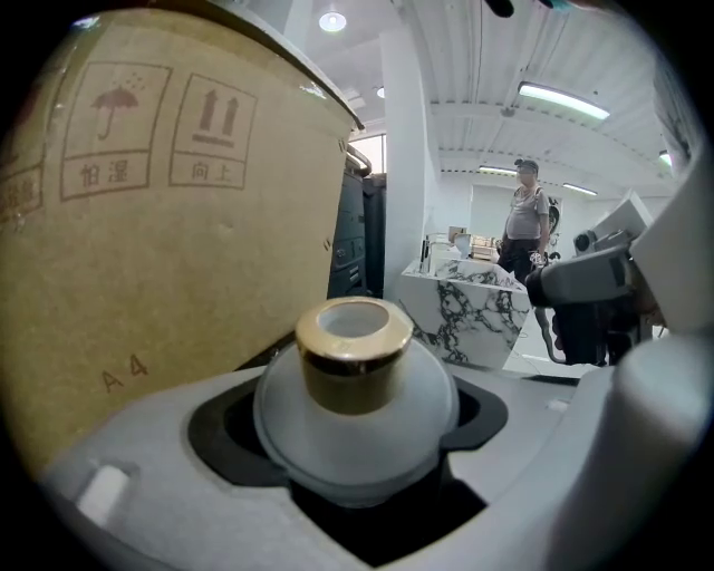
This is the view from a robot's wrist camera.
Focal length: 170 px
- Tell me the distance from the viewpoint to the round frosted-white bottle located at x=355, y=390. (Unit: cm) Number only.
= 6.3
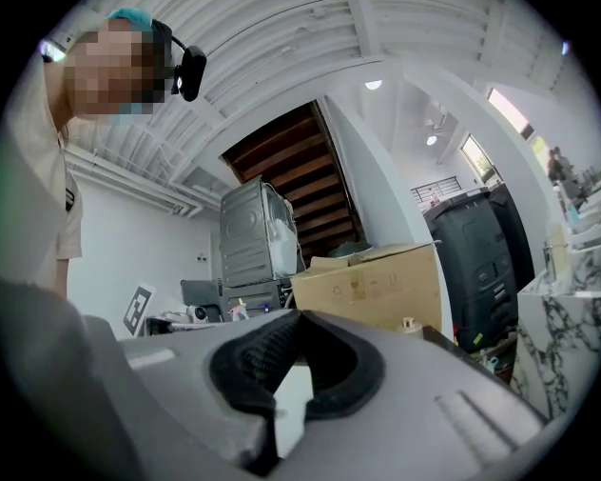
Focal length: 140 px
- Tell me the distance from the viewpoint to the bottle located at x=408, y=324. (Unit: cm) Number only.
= 27.4
